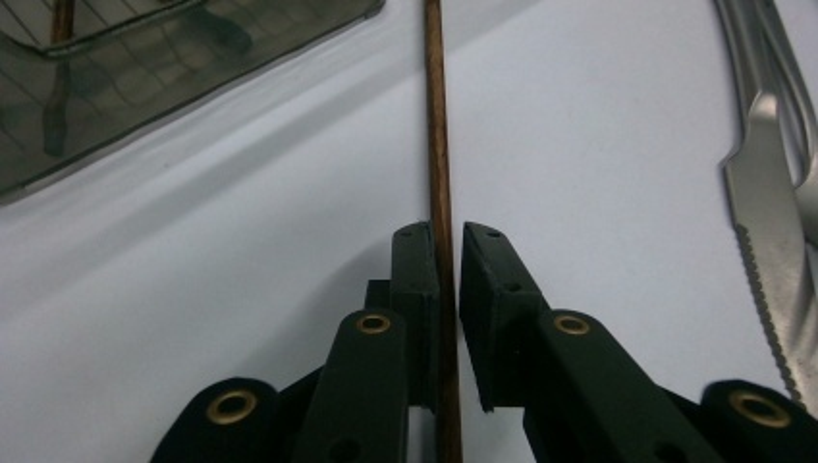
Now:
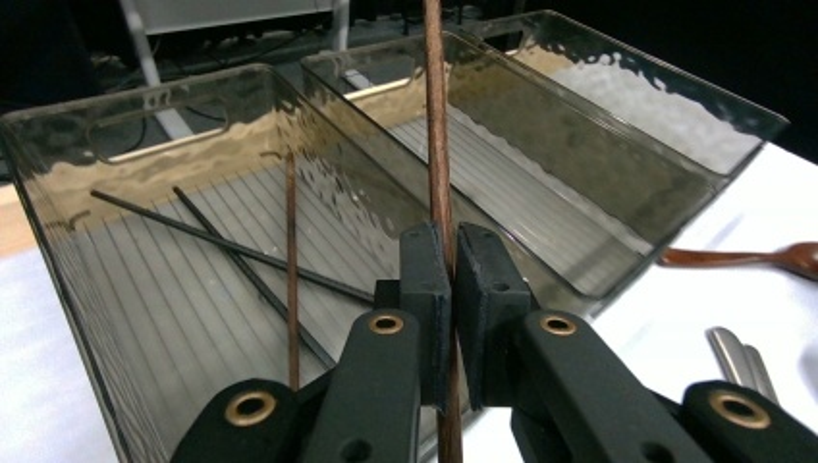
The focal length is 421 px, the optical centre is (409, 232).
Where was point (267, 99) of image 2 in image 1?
out of view
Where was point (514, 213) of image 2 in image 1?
out of view
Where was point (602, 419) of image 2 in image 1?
on the gripper
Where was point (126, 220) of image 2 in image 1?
out of view
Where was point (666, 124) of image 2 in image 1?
out of view
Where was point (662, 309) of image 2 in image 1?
out of view
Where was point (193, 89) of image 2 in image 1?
out of view
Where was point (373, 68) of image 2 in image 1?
out of view
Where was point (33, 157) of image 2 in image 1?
out of view
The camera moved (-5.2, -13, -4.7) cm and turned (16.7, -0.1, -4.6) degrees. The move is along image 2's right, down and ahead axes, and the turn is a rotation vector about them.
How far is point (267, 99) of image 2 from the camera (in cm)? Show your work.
Same point in image 1: out of view, so can't triangulate
Estimated depth ≈ 30.7 cm
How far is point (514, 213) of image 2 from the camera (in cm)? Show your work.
Same point in image 1: out of view, so can't triangulate
Estimated depth ≈ 33.6 cm
